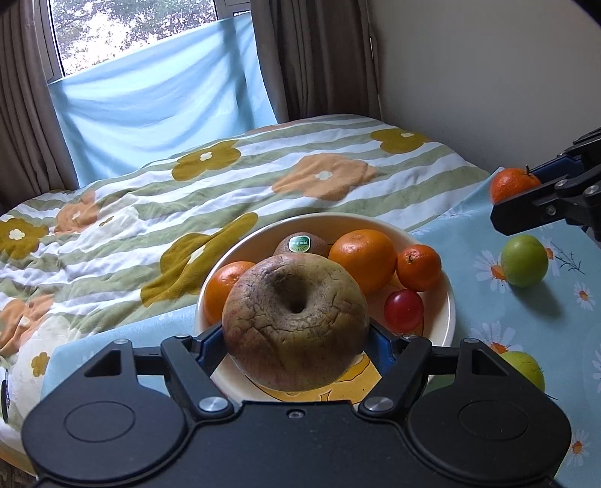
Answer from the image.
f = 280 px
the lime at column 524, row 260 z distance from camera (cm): 19.4
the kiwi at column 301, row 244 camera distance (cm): 23.6
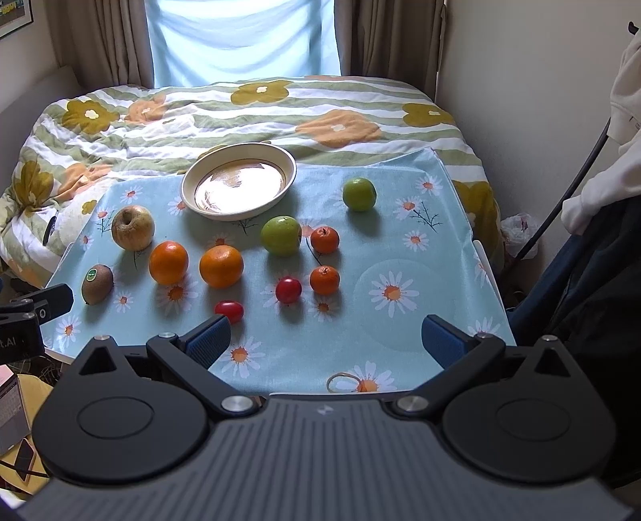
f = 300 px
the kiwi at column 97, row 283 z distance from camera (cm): 33.7
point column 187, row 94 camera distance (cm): 116.2
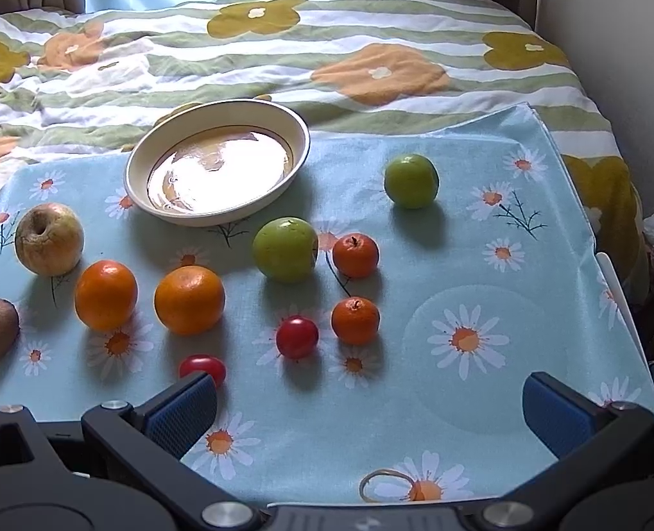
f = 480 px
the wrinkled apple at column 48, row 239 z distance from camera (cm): 39.1
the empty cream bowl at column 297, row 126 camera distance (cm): 50.2
